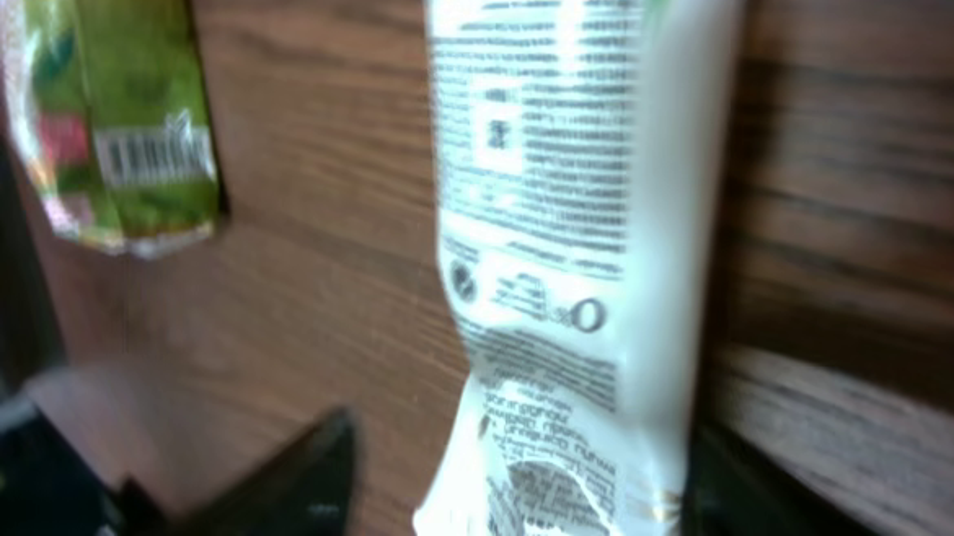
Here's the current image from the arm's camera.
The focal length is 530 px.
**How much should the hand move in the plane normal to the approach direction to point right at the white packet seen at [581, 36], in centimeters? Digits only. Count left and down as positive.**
-1.0, -6.6

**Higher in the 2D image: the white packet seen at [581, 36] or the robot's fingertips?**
the white packet seen at [581, 36]

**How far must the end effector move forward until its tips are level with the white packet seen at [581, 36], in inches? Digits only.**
0.8

